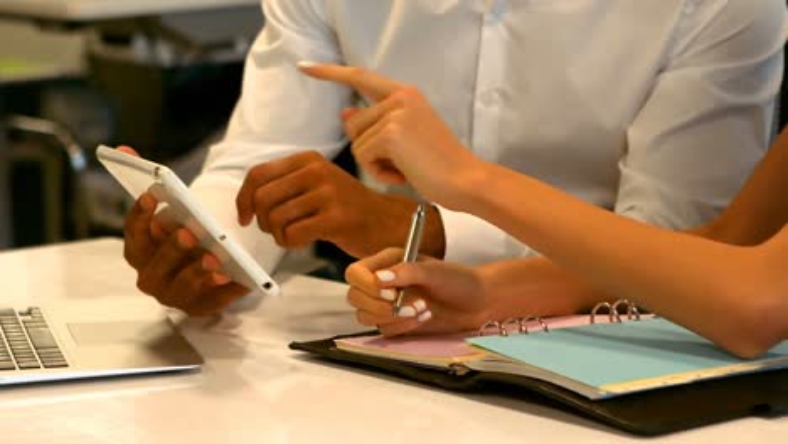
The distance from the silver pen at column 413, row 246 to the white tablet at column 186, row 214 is 0.20 metres.
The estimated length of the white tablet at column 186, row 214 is 0.20 metres.
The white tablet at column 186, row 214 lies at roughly 1.97 metres from the camera.
